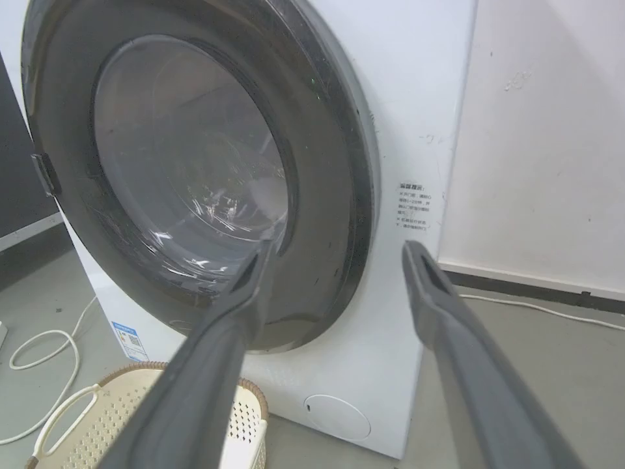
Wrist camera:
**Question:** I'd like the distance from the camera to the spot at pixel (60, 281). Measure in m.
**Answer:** Roughly 1.067 m

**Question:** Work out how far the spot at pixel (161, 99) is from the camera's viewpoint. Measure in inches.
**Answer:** Roughly 15.9 in

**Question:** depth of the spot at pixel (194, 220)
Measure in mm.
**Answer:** Roughly 502 mm

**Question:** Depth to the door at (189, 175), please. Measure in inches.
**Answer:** Roughly 18.2 in

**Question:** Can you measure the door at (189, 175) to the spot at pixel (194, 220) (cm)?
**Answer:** Roughly 7.5 cm

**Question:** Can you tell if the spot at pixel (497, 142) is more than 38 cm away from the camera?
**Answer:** Yes

